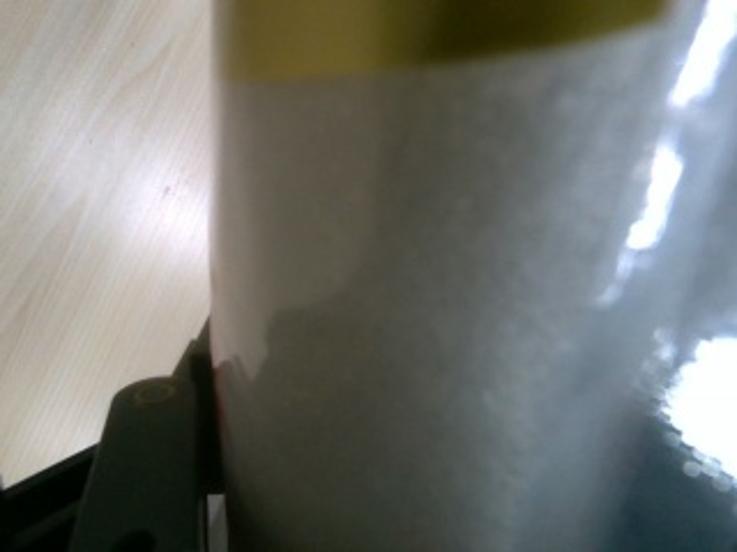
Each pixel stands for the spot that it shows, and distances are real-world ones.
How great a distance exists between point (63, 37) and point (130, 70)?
0.044 metres

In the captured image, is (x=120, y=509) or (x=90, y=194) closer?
(x=120, y=509)

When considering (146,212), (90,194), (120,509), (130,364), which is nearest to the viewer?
(120,509)

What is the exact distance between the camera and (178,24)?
9.61 inches

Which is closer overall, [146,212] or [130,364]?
[146,212]

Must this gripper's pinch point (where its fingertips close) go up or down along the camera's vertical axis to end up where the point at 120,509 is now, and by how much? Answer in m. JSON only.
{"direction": "down", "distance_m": 0.018}

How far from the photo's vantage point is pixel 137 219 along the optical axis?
27.8 centimetres

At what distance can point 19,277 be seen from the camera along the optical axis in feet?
0.666

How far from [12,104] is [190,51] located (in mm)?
118

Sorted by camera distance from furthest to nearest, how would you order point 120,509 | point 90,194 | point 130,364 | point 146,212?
point 130,364 → point 146,212 → point 90,194 → point 120,509

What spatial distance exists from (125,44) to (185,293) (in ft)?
0.710

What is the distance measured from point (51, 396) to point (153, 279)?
96mm

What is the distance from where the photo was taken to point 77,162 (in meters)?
0.210

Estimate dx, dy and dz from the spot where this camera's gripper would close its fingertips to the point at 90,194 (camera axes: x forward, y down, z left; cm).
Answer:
(11.6, -4.6, 13.2)

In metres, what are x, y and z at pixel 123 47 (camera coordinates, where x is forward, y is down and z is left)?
(0.211, -0.101, 0.108)

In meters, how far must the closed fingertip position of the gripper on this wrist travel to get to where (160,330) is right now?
0.303

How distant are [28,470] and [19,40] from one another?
9.17 inches

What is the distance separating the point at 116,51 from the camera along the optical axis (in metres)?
0.208

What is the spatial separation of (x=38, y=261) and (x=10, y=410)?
8.2 centimetres

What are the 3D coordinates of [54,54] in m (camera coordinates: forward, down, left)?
(0.176, -0.083, 0.117)

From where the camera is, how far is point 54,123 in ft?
0.620

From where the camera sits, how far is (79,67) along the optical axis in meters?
0.191

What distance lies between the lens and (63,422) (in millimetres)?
284

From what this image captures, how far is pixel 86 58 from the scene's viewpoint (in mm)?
193

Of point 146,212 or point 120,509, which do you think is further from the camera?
point 146,212

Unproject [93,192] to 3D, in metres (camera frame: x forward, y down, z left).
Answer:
(0.230, -0.041, 0.133)
